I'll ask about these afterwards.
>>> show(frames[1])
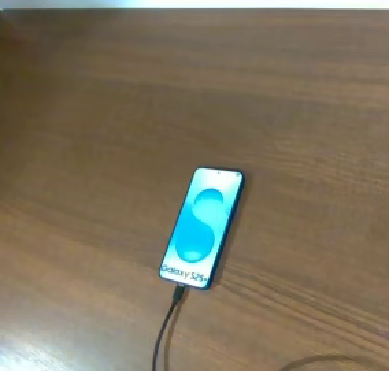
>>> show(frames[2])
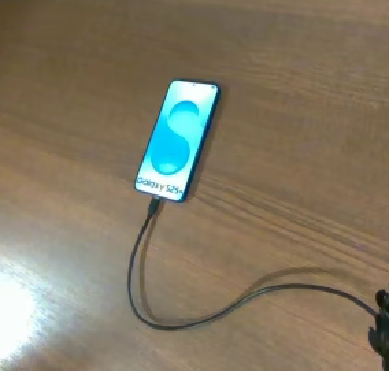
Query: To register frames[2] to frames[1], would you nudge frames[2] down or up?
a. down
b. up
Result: a
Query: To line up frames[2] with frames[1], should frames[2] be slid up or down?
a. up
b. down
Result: b
